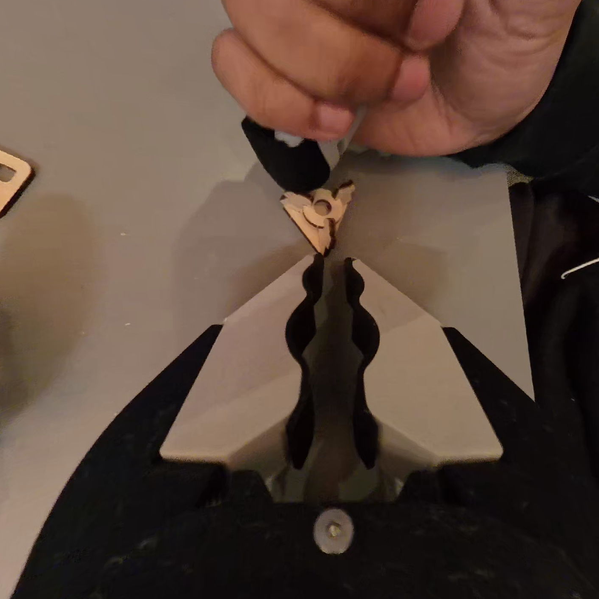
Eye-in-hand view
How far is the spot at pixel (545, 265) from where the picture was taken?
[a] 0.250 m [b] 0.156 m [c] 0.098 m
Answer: [a]
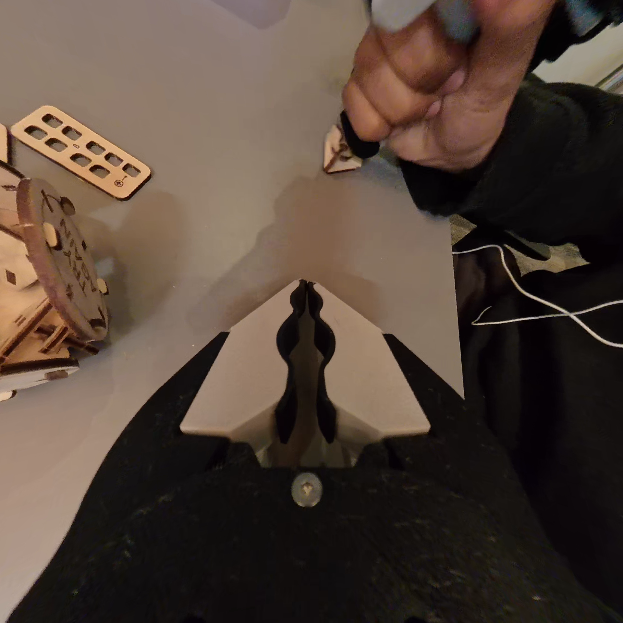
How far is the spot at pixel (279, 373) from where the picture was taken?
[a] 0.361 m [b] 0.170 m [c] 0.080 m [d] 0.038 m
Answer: [c]
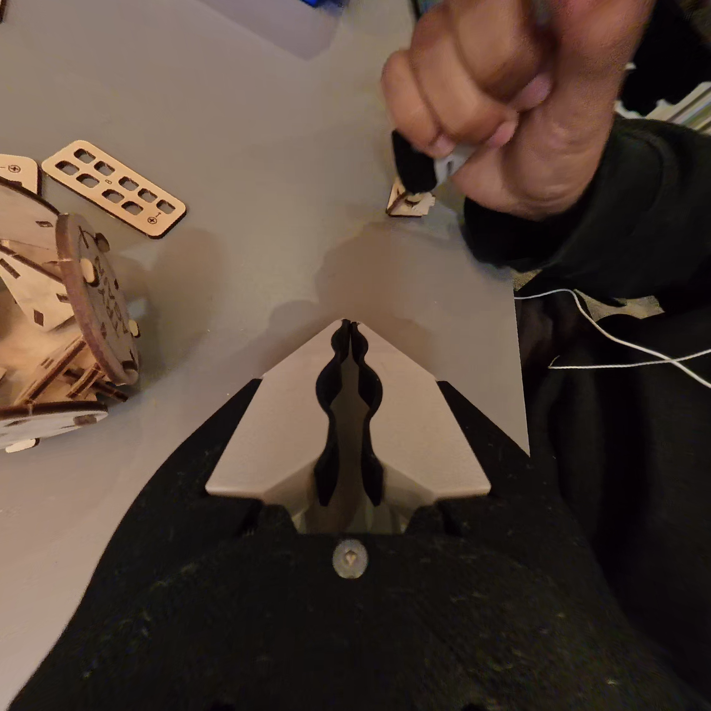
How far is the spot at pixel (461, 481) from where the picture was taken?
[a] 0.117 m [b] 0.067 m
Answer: [b]
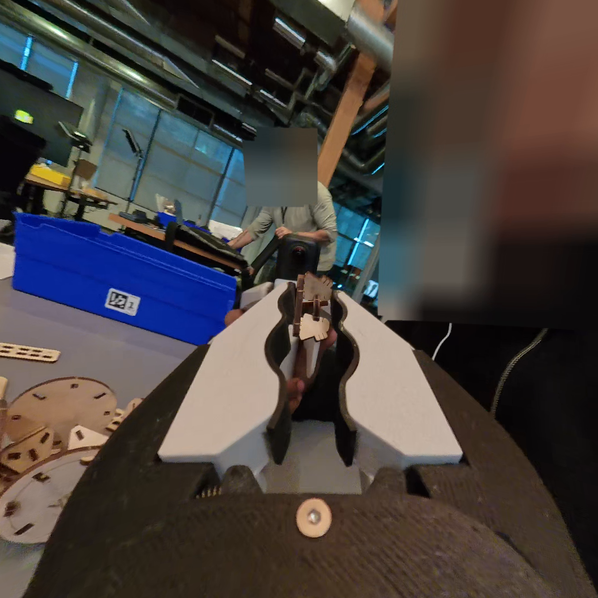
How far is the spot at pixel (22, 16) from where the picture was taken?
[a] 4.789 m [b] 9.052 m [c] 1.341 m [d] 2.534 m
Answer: [a]
